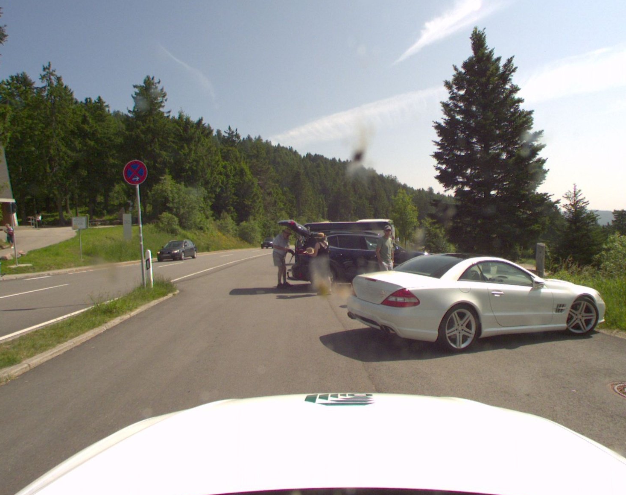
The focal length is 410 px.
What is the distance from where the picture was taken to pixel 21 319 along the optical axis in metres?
8.01

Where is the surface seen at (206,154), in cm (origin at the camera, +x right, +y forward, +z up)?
(-1530, 6069, 1331)

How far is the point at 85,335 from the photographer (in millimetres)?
6458

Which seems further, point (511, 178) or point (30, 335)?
point (511, 178)

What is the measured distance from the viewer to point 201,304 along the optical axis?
9.42 m

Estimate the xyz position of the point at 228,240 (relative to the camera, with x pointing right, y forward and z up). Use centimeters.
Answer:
(-1251, 6299, 106)

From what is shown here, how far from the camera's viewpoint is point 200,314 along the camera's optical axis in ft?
27.1

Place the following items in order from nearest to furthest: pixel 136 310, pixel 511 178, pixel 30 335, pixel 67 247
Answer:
pixel 30 335, pixel 136 310, pixel 511 178, pixel 67 247

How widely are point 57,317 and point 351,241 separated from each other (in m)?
7.65

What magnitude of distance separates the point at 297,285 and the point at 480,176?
10.8 meters

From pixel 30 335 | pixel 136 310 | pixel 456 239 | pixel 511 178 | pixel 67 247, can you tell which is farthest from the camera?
pixel 67 247

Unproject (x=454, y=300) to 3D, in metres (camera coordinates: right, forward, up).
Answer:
(1.90, 5.47, -0.70)

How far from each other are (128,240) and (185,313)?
33.2m

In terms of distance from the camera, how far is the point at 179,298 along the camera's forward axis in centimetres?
1027

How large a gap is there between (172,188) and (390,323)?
4948cm

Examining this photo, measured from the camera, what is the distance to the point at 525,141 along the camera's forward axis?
1873 centimetres

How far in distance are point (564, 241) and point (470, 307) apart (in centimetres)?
2589

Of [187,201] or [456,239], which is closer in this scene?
[456,239]

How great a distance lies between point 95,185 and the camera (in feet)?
206

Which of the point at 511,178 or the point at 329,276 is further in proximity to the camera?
the point at 511,178

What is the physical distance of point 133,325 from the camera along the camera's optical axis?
24.5 ft

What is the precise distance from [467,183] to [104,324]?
1765 centimetres

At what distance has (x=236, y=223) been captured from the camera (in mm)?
79014
